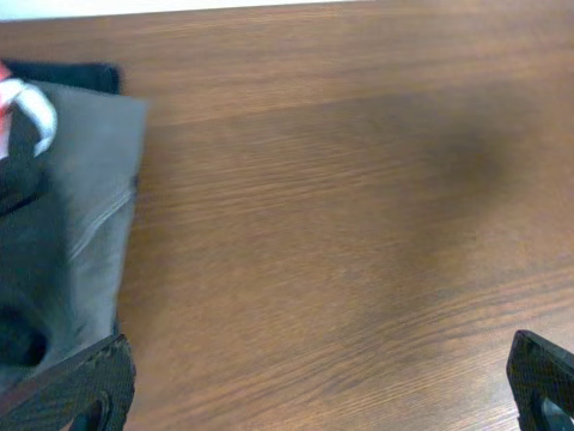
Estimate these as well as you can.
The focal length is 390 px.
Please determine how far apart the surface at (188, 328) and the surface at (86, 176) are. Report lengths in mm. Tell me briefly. Just about 137 millimetres.
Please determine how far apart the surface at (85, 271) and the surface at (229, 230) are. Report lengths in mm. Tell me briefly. Just about 121 millimetres.
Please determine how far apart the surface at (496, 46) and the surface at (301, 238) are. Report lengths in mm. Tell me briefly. Just about 373 millimetres.
